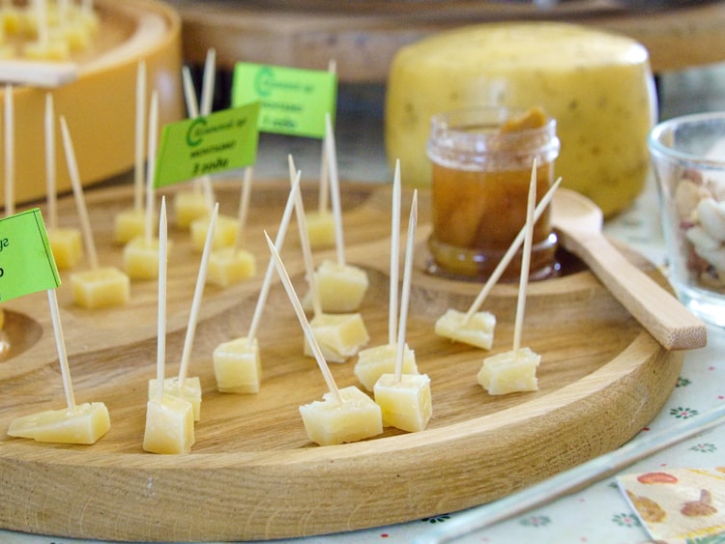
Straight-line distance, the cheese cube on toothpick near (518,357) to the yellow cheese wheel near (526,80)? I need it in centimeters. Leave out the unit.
16.3
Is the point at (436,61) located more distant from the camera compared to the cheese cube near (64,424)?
yes
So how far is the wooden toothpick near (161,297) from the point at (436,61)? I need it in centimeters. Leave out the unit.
22.3
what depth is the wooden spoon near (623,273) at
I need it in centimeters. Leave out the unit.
53.5
